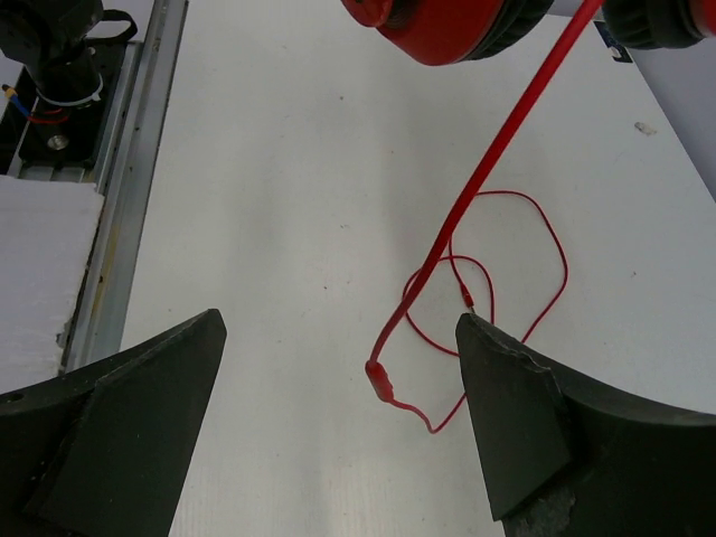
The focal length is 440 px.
Prompt: Depth of pixel (427, 458) from the viewer, in centimetres? Tell me briefly.
Response: The depth is 36.4 centimetres.

Prompt: Tell me how far into the scene pixel (191, 367) sits, measured from the camera. Use centimetres. Tell me briefly.
Response: About 12.3 centimetres.

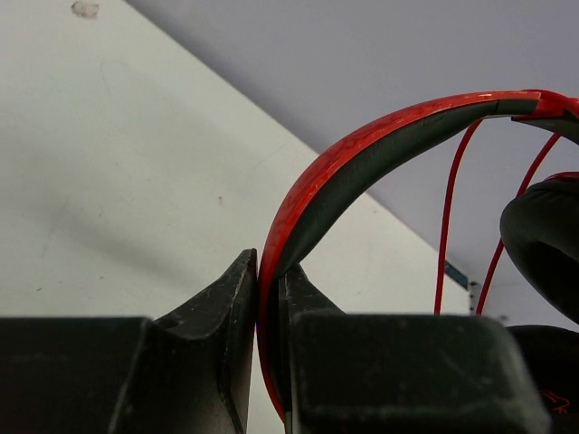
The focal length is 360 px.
Prompt: Depth of pixel (73, 145) from the viewer, in centimetres? Tell me briefly.
Response: The depth is 36.3 centimetres.

Prompt: Tell me how far into the scene pixel (60, 419) sits, measured from the camera. Use centimetres. Tell me briefly.
Response: About 3.4 centimetres.

